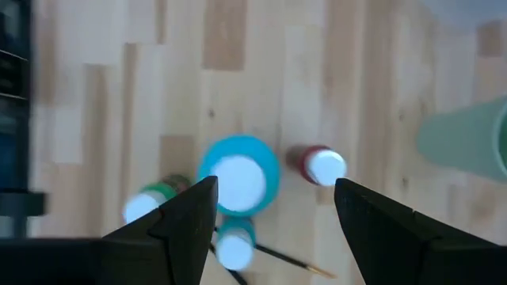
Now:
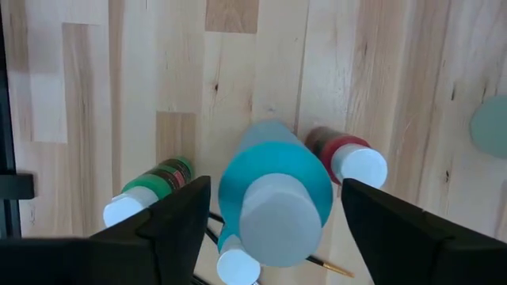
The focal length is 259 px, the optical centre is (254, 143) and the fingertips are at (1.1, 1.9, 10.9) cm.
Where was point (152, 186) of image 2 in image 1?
[162, 189]
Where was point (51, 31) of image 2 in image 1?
[74, 70]
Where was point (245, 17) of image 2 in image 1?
[235, 58]
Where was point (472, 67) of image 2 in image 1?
[412, 95]
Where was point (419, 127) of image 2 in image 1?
[377, 145]
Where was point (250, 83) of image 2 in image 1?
[240, 110]
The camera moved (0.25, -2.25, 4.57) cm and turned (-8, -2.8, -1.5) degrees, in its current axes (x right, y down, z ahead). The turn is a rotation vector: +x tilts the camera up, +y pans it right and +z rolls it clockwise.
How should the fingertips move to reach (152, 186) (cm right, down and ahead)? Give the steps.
In image 1: (162, 189)
Lens distortion: small
Without the rotation = (162, 189) rotated by (8, 2.8, 1.5) degrees = (177, 150)
Parallax in y = 150 - 186 = -36 px
Pixels from centre = 150 - 143 = 7 px
Depth = (focal length * move down - pixels from centre * move ahead) / parallax = (259 * (-2.25) - 7 * 4.57) / (-36) = (-582.75 - 31.99) / (-36) = -614.74 / (-36) = 17.1 cm
Right of the camera = (x - centre x) * depth / focal length = (152 - 254) * 17.1 / 259 = -6.7 cm
Down from the camera = (y - centre y) * depth / focal length = (186 - 143) * 17.1 / 259 = 2.8 cm
Offset = (right, down, depth) - fingertips = (-6.7, 2.8, 17.1) - (1.1, 1.9, 10.9) = (-7.8, 0.9, 6.2) cm
Between the fingers? no
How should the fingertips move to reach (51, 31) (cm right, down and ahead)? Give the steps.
In image 1: (74, 70)
Lens distortion: small
Without the rotation = (74, 70) rotated by (8, 2.8, 1.5) degrees = (86, 28)
Parallax in x = 86 - 51 = 35 px
Pixels from centre = 86 - 254 = -168 px
Depth = (focal length * move right - pixels from centre * move ahead) / parallax = (259 * 0.25 - (-168) * 4.57) / 35 = (64.75 - (-767.76)) / 35 = 832.51 / 35 = 23.8 cm
Right of the camera ≈ -18.9 cm
Down from the camera ≈ -10.5 cm
Offset = (right, down, depth) - fingertips = (-18.9, -10.5, 23.8) - (1.1, 1.9, 10.9) = (-20.0, -12.4, 12.9) cm
Between the fingers? no
